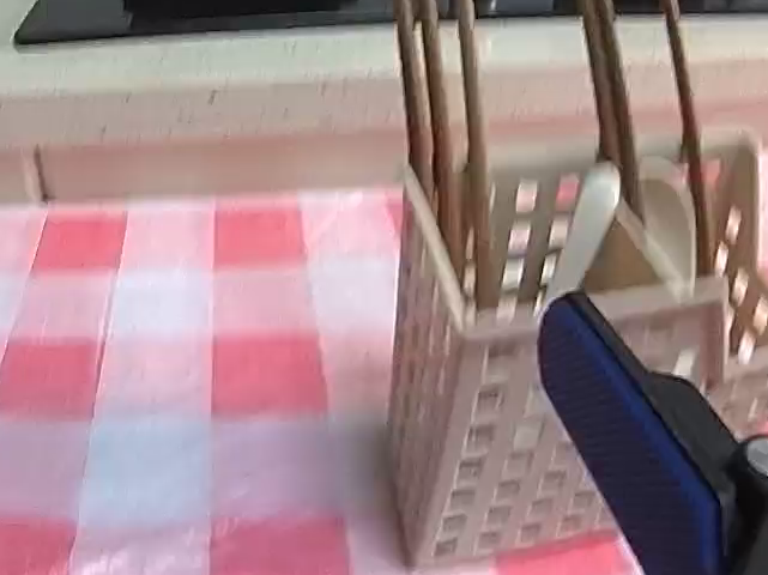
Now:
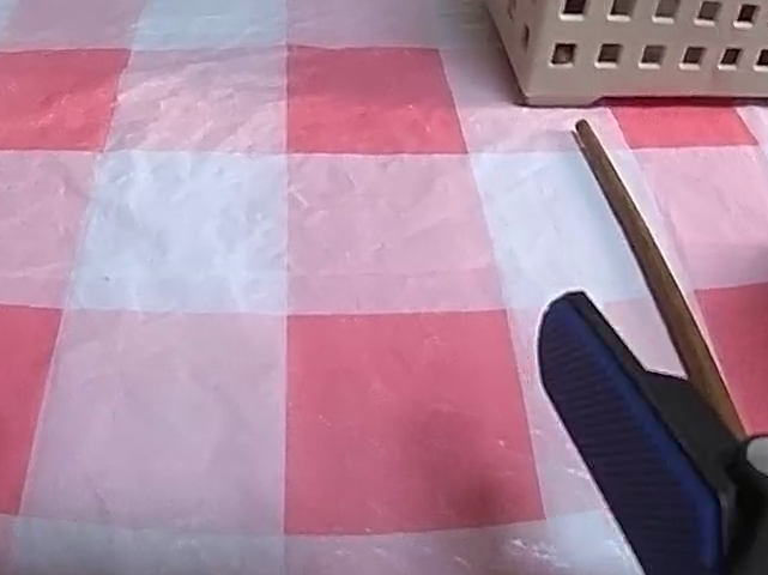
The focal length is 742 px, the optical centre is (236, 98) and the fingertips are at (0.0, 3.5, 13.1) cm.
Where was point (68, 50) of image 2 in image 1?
[24, 519]
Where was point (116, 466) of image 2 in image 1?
out of view
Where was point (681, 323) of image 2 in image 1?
out of view
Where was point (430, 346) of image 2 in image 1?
out of view
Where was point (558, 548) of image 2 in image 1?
out of view
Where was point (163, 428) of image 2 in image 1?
out of view
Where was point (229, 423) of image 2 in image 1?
out of view
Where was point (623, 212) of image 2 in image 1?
out of view
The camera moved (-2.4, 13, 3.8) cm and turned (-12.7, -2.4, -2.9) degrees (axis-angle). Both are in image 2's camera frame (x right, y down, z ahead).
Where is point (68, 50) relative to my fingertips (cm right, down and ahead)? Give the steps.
Match in image 1: (24, 519)
Lens distortion: too large to triangulate
Depth ≈ 27.1 cm
Right of the camera = (x − centre x) × depth / focal length = (68 − 236) × 27.1 / 742 = -6.1 cm
Down from the camera = (y − centre y) × depth / focal length = (50 − 98) × 27.1 / 742 = -1.8 cm
From the fingertips = (right, down, depth) − fingertips = (-6.1, -1.8, 27.1) − (0.0, 3.5, 13.1) = (-6.1, -5.3, 14.0) cm
Between the fingers? no
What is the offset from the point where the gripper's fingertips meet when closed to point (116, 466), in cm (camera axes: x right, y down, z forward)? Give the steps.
Match in image 1: out of view, so can't triangulate
Depth ≈ 14.6 cm
Right of the camera ≈ -2.6 cm
Down from the camera ≈ 8.0 cm
From the fingertips = (right, down, depth) − fingertips = (-2.6, 8.0, 14.6) − (0.0, 3.5, 13.1) = (-2.6, 4.5, 1.5) cm
Between the fingers? no
